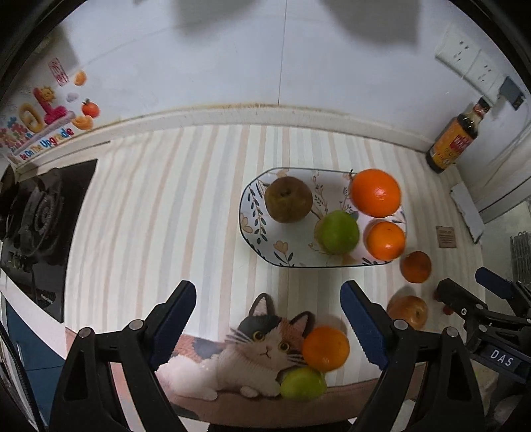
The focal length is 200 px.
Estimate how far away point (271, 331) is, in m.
0.260
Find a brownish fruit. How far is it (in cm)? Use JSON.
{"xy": [288, 198], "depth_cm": 26.0}
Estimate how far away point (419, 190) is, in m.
0.350
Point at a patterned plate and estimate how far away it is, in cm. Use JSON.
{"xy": [284, 245], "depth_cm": 29.5}
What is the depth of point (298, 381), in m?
0.200
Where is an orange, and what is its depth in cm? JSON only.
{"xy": [375, 192], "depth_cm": 26.2}
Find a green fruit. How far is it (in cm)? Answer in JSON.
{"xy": [305, 383], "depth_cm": 19.7}
